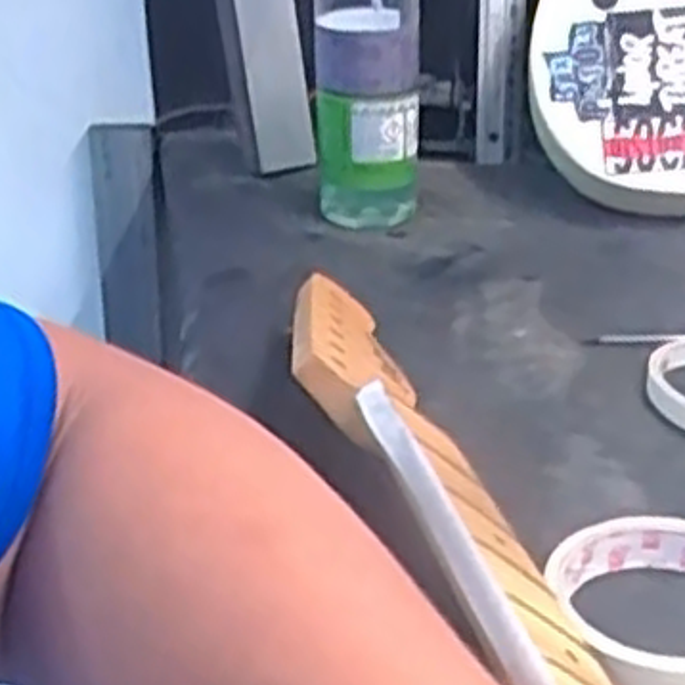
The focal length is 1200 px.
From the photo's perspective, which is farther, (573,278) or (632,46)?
(632,46)

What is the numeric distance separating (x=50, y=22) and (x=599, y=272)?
0.484m

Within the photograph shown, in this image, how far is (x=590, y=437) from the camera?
0.547 meters

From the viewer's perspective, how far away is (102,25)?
96.9 cm

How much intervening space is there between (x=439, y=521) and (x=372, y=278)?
347 mm

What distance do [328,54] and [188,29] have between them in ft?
0.738

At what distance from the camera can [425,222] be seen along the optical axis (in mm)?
831

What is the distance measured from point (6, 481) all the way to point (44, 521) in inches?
0.62

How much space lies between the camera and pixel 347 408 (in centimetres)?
48.6

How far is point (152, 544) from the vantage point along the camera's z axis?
30.3 centimetres

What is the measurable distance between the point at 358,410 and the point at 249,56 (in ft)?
1.569

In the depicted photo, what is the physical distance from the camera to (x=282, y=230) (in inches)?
31.01

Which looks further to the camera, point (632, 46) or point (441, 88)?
point (441, 88)

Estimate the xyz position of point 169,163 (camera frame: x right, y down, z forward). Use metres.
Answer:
(-0.140, -0.143, 0.991)

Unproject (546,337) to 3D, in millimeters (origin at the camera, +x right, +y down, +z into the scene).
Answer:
(110, -2, 645)

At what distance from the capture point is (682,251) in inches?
29.34

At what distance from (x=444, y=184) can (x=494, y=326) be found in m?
0.249

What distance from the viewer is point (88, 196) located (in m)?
0.970

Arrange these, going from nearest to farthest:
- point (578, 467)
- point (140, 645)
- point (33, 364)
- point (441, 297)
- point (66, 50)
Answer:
point (140, 645), point (33, 364), point (578, 467), point (441, 297), point (66, 50)

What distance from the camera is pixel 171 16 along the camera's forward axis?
95.7cm

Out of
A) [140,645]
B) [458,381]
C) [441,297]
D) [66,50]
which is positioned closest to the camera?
[140,645]

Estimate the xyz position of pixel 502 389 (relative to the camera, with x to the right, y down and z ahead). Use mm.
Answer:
(80, 24, 600)
